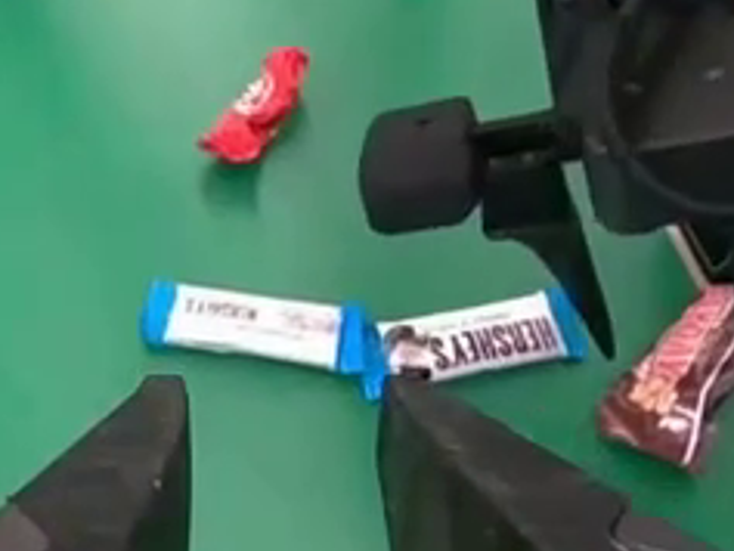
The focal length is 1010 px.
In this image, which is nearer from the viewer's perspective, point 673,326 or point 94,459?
point 94,459

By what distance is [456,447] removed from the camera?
0.089 m

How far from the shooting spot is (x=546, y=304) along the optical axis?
0.427m

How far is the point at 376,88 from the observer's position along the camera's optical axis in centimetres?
51.1

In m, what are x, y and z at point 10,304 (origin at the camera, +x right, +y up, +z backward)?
(-0.153, -0.013, -0.416)

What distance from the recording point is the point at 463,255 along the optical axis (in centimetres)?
45.0

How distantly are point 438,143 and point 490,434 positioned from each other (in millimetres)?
237

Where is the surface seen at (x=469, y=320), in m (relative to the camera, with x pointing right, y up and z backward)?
(0.039, -0.018, -0.419)

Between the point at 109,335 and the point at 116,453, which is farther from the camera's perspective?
the point at 109,335

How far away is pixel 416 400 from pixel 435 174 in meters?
0.226

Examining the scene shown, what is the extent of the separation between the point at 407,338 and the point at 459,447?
1.064 ft

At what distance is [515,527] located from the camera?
0.074 m

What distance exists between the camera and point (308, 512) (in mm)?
372

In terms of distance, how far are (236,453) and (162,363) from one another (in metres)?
0.051

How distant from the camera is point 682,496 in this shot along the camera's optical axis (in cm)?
38.8

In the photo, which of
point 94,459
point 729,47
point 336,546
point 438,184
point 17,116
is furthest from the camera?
point 17,116

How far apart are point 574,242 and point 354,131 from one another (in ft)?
0.580

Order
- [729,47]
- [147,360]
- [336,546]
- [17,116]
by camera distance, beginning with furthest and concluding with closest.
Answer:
[17,116], [147,360], [336,546], [729,47]

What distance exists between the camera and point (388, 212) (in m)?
0.327

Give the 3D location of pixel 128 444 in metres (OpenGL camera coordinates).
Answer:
(-0.021, -0.015, -0.085)

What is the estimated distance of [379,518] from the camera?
0.373 meters

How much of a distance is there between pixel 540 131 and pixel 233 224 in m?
0.172

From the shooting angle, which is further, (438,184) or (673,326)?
(673,326)
